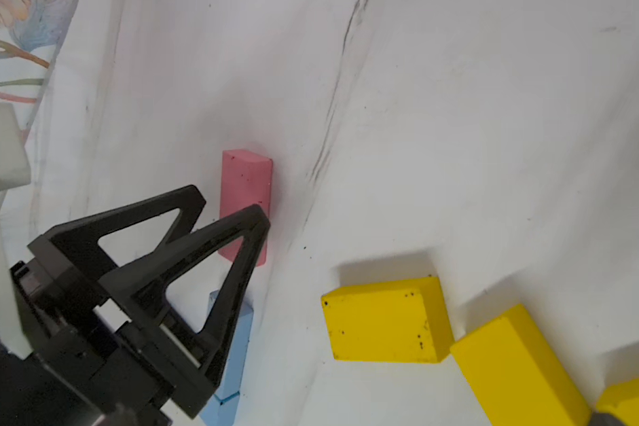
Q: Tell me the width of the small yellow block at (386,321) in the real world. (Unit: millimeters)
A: 33 millimeters
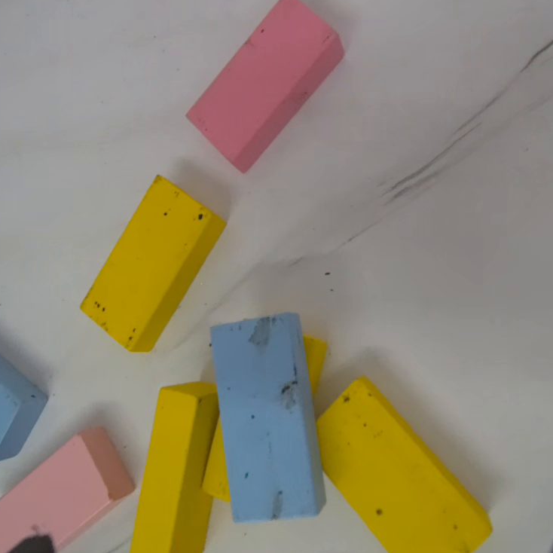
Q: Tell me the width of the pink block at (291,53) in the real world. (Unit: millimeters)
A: 32 millimeters
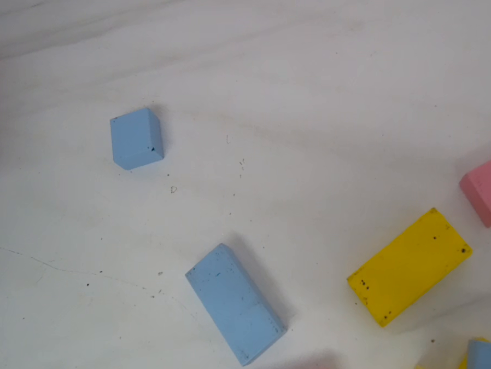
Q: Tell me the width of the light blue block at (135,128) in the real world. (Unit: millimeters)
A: 33 millimeters
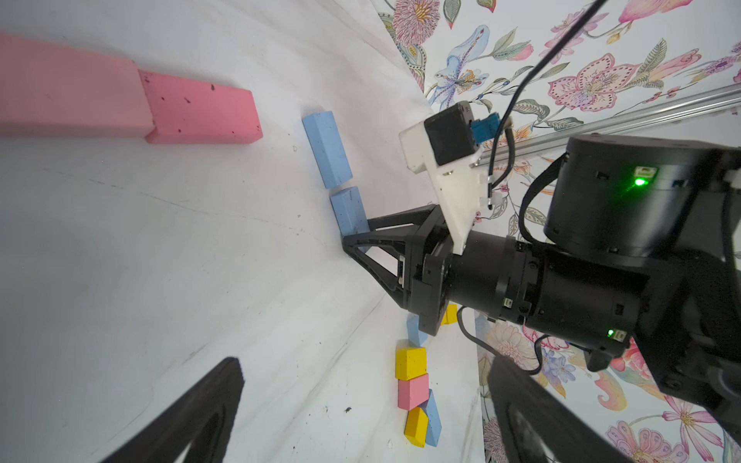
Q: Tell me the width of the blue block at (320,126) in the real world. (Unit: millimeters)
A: 28 millimeters
